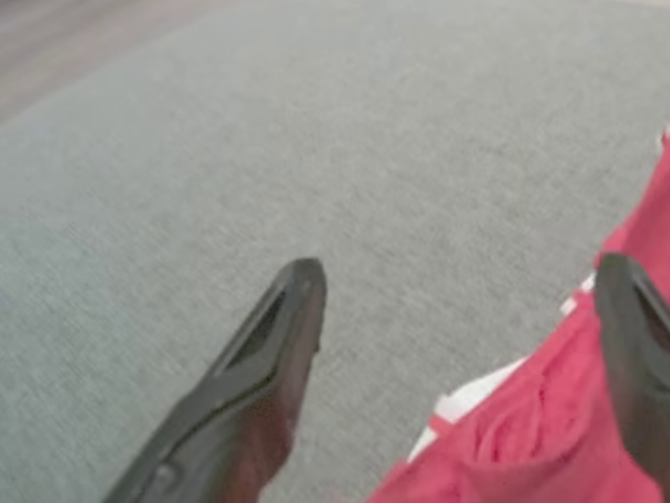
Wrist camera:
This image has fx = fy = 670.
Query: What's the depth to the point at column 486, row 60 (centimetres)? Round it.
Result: roughly 31 centimetres
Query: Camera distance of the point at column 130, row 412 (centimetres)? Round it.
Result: roughly 21 centimetres
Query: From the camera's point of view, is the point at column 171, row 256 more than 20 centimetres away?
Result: yes
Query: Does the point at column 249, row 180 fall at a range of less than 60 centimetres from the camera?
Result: yes
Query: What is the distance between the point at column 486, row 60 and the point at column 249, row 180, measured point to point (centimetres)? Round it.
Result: roughly 12 centimetres
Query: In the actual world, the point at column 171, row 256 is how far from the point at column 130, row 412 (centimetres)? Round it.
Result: roughly 7 centimetres
